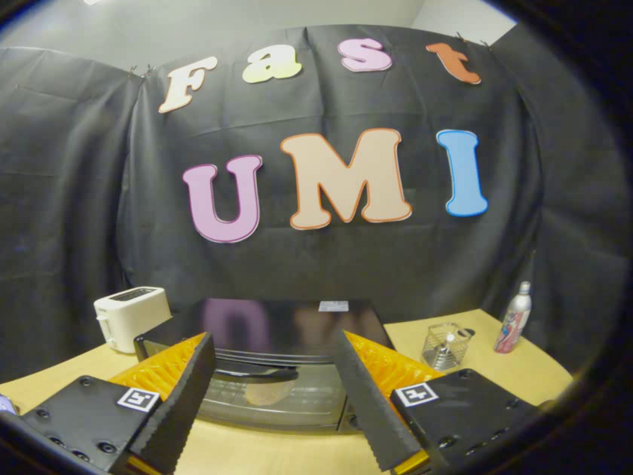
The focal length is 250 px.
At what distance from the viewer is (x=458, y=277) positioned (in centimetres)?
68.1

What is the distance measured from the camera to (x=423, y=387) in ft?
0.229

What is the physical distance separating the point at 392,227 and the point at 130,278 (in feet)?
3.303

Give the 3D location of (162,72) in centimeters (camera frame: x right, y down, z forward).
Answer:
(-72.2, -97.3, 78.1)

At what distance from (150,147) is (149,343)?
906 mm

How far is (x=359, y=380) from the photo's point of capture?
0.094 m

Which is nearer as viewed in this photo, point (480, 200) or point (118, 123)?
point (480, 200)

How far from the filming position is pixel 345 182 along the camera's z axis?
0.681 m

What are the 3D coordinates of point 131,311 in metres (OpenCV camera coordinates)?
(-0.442, 0.210, 0.452)

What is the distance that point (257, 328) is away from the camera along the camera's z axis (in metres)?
0.316

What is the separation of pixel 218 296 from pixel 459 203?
0.854 meters

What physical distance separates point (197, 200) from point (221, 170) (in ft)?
0.471

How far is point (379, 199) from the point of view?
2.229ft

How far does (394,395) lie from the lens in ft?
0.228

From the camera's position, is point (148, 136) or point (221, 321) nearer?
point (221, 321)

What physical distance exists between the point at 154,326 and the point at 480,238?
1.003 metres

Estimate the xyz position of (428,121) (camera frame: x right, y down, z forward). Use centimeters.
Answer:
(37.3, -41.5, 64.8)

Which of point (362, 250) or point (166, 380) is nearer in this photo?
point (166, 380)

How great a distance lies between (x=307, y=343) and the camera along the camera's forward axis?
0.271m

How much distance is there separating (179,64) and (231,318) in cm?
130.3

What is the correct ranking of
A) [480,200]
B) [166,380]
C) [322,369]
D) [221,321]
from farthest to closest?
[480,200] → [221,321] → [322,369] → [166,380]

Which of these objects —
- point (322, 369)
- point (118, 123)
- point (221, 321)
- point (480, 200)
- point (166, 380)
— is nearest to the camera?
point (166, 380)

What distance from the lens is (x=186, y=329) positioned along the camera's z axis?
29.8 cm
